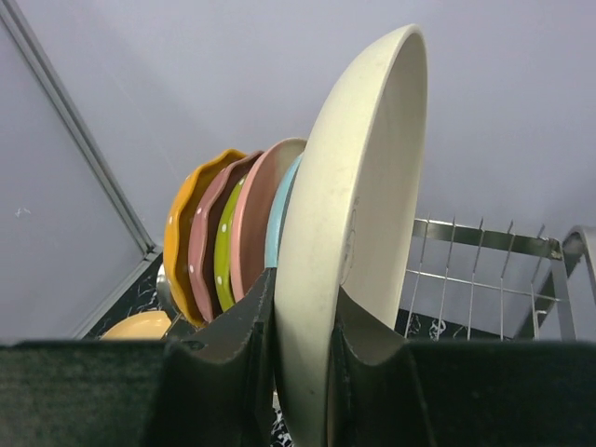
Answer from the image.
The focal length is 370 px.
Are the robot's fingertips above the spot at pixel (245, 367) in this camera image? yes
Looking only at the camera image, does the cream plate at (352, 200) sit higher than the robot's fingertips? yes
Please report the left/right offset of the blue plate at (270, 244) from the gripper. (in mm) 20 mm to the left
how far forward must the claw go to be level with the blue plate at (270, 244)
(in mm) around 79 mm
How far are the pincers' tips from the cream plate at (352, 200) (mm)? around 65 mm
